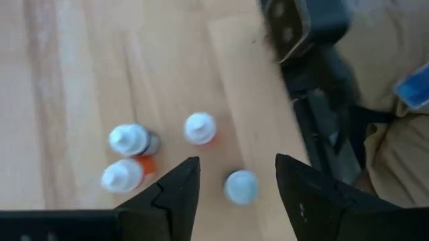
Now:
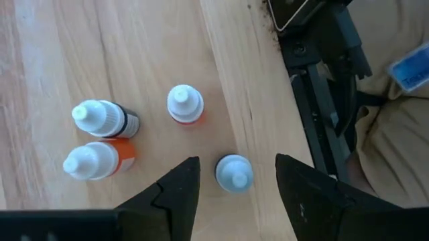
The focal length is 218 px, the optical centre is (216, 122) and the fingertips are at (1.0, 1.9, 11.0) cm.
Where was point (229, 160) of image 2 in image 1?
[236, 175]
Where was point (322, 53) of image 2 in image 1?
[316, 82]
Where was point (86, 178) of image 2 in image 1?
[117, 190]
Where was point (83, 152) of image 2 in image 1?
[117, 169]
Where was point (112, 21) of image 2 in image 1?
[137, 58]
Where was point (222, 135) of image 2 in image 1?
[231, 154]
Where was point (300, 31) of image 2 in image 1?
[299, 62]
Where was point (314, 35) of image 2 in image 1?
[310, 66]
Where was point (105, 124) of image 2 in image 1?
[134, 145]
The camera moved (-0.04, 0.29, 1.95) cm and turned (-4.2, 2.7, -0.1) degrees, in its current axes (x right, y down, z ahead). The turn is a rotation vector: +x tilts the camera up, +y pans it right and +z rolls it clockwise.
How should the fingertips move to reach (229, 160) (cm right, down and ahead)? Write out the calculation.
Match in image 1: (236, 175)
Lens distortion: small
Corrected for the turn = (236, 175) rotated by (4.2, -2.7, 0.1) degrees = (225, 158)
Disparity in x = 225 - 229 = -4 px, too small to triangulate
Depth by eye ≈ 11.0 cm
Right of the camera = (x - centre x) * depth / focal length = (229 - 216) * 11.0 / 218 = 0.7 cm
Down from the camera = (y - centre y) * depth / focal length = (160 - 122) * 11.0 / 218 = 1.9 cm
Offset = (right, down, depth) - fingertips = (0.7, 1.9, 11.0) - (1.0, 1.9, 11.0) = (-0.3, 0.0, 0.0) cm
If I closed now, would that point be between the fingertips? yes
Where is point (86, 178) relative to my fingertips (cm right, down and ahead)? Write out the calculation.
Match in image 1: (117, 190)
Lens distortion: small
Corrected for the turn = (117, 190) rotated by (4.2, -2.7, 0.1) degrees = (106, 174)
Disparity in x = 106 - 86 = 20 px
Pixels from centre = 106 - 216 = -110 px
Depth = (focal length * move right - pixels from centre * move ahead) / disparity = (218 * (-0.04) - (-110) * 1.95) / 20 = (-8.72 - (-214.5)) / 20 = 205.78 / 20 = 10.3 cm
Right of the camera = (x - centre x) * depth / focal length = (86 - 216) * 10.3 / 218 = -6.1 cm
Down from the camera = (y - centre y) * depth / focal length = (178 - 122) * 10.3 / 218 = 2.6 cm
Offset = (right, down, depth) - fingertips = (-6.1, 2.6, 10.3) - (1.0, 1.9, 11.0) = (-7.1, 0.7, -0.7) cm
If I closed now, would that point be between the fingertips? no
